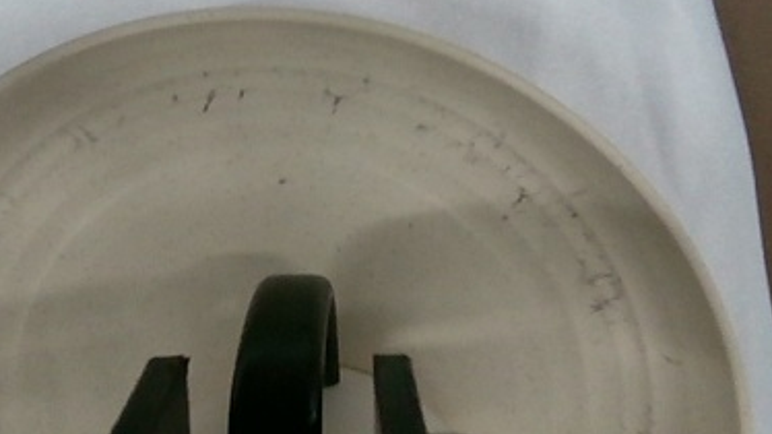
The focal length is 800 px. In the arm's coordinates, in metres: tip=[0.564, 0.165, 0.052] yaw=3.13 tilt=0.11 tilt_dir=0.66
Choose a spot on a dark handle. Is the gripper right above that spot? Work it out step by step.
Dark handle: pixel (281, 404)
Spot straight below the gripper: (278, 397)
Gap right in the image ~ 0.005 m
Gap up in the image ~ 0.012 m
Image right, in the arm's axes = (cos(yaw), sin(yaw)) = (cos(3.13), sin(3.13)) = (-1.000, 0.012)
Image up, in the arm's axes = (-sin(yaw), cos(yaw)) = (-0.012, -1.000)
Move = gap right * image right + gap up * image up = 0.005 * (-1.000, 0.012) + 0.012 * (-0.012, -1.000) = (-0.005, -0.012) m
New position = tip + move = (0.564, 0.165) + (-0.005, -0.012) = (0.559, 0.153) m
Length of the move = sqrt((-0.005)**2 + (-0.012)**2) = 0.013 m
Lined up (within 0.02 m)? 0.013 < 0.02, so yes
